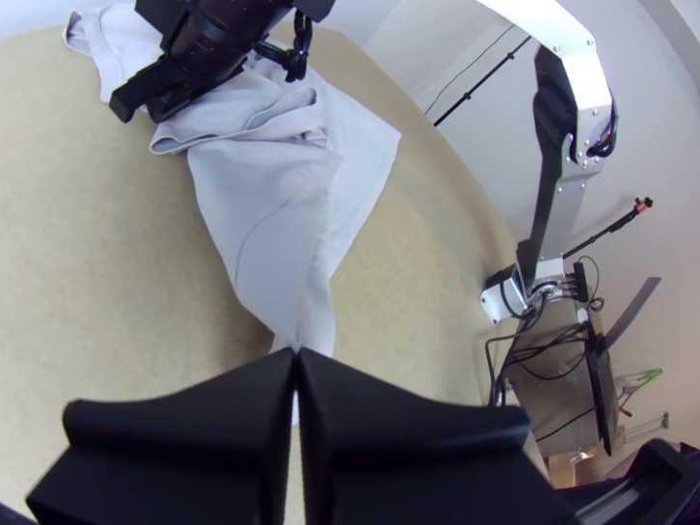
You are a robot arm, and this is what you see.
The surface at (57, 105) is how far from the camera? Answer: 21.5 centimetres
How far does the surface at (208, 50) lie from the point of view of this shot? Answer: 18.4 centimetres
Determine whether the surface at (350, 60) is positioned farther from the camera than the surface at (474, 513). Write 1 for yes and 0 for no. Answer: 1
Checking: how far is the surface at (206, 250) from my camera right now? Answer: 26.2 centimetres
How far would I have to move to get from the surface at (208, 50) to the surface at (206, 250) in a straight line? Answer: 16.2 centimetres
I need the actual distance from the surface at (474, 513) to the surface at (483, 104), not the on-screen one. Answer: 176.9 centimetres
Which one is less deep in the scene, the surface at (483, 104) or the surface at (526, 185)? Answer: The surface at (483, 104)
